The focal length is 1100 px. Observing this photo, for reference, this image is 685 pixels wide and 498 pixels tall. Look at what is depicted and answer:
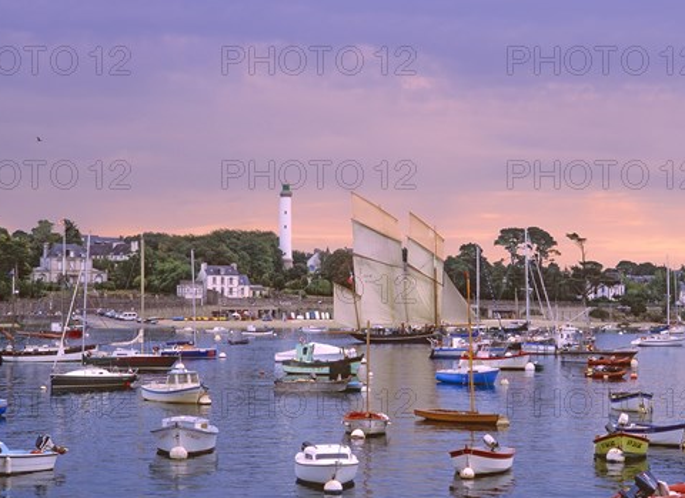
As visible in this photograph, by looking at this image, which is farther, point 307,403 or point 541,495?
point 307,403

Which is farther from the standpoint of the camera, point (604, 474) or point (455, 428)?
point (455, 428)

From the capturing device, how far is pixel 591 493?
46.9 metres

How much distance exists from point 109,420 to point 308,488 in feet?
86.5

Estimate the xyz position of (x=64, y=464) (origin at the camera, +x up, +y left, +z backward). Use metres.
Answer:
(-10.39, 13.38, -53.47)

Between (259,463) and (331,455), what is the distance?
8346 mm

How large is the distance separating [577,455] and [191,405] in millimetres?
31255

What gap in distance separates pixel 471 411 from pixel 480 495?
764 inches

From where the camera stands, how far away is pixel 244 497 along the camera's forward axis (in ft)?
150

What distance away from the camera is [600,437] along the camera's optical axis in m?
54.0

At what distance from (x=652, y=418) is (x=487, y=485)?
27803mm

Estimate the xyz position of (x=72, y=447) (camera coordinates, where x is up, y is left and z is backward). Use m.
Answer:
(-10.51, 14.32, -58.74)

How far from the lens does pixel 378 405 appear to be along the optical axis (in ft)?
257

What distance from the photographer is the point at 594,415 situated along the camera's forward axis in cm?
7356

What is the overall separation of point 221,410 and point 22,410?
44.5ft

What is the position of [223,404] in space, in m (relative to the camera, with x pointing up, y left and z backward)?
(-11.26, 8.62, -80.06)

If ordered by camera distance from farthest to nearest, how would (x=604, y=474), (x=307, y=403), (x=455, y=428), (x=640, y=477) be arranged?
(x=307, y=403) → (x=455, y=428) → (x=604, y=474) → (x=640, y=477)

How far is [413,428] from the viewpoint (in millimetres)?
65273

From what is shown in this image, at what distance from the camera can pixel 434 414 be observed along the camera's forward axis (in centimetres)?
6656

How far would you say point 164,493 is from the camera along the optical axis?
46.7m

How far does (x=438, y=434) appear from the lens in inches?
2462

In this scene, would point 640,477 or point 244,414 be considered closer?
point 640,477

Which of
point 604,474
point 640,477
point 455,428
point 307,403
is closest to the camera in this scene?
point 640,477
